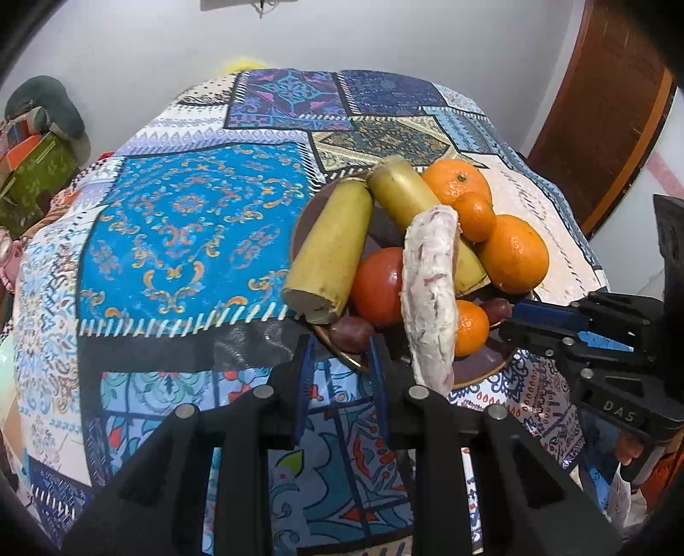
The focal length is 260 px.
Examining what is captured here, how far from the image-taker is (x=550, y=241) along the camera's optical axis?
0.822 ft

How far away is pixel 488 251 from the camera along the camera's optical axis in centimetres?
16.4

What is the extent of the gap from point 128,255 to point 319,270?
0.163 m

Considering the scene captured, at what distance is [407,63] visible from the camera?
39.51 inches

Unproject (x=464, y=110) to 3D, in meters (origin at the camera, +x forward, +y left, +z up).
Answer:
(0.440, -0.262, 0.357)

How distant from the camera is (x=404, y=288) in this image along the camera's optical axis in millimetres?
118

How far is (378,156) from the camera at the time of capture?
12.14 inches

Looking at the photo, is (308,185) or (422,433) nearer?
(422,433)

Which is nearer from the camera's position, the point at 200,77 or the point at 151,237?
the point at 151,237

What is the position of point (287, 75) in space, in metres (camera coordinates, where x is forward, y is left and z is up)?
(0.409, 0.113, 0.406)

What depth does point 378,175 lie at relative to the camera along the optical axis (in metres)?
0.168

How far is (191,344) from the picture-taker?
145 millimetres

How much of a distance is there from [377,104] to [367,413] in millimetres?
488

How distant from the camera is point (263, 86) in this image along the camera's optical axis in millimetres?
369

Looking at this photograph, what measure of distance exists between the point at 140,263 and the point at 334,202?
15.8cm

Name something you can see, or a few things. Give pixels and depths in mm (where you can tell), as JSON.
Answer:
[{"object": "brown door", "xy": [616, 107]}, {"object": "red tomato", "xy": [378, 287], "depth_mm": 142}, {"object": "pomelo wedge", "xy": [430, 295], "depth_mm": 108}, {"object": "dark grape", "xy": [351, 334], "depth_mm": 138}, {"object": "dark plate", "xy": [479, 372], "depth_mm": 142}]

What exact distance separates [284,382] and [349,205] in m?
0.120

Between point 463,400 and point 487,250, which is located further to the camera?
point 487,250
